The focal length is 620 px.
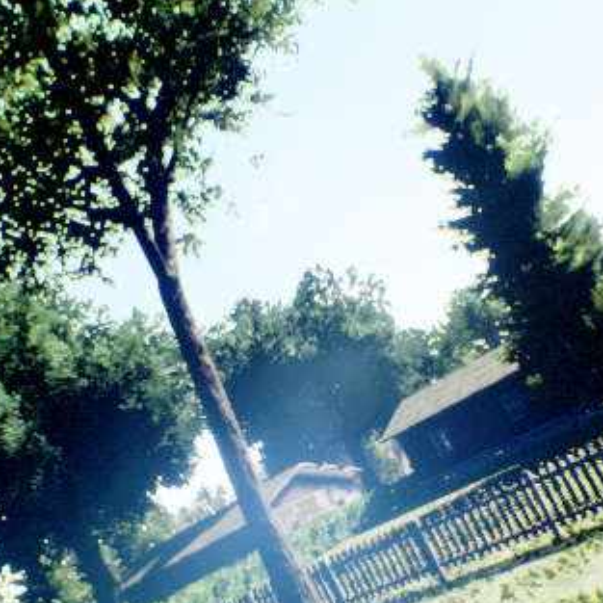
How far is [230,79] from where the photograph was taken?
18.3m

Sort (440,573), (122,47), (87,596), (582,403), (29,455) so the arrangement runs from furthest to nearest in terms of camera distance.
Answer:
(87,596) → (29,455) → (582,403) → (122,47) → (440,573)

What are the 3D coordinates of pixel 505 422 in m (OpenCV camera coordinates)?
(12.11, 7.29, 35.59)

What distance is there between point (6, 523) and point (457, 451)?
30.5 m

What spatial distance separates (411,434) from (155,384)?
16215mm

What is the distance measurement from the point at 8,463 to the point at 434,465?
80.6 feet

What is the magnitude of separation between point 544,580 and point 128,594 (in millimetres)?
46575

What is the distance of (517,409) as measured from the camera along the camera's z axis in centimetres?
4484

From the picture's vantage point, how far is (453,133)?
108 ft

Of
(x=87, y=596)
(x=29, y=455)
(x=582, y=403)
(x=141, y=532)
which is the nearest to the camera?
(x=582, y=403)

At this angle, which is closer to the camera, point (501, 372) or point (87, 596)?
point (501, 372)

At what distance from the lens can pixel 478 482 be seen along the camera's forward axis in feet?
100

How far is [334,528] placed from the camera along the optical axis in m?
35.0

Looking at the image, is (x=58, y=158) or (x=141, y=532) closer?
(x=58, y=158)

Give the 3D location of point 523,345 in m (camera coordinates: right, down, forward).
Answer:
(11.67, 2.50, 32.39)

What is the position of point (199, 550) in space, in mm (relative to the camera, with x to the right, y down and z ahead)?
(-6836, 16566, 38739)

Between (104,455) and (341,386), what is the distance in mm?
23327

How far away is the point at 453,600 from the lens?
9861 millimetres

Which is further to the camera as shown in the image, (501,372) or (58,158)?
(501,372)

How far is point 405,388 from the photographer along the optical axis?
55744 millimetres

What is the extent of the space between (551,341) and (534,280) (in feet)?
14.5

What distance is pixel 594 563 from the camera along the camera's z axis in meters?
8.26

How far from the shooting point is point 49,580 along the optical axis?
49912 mm
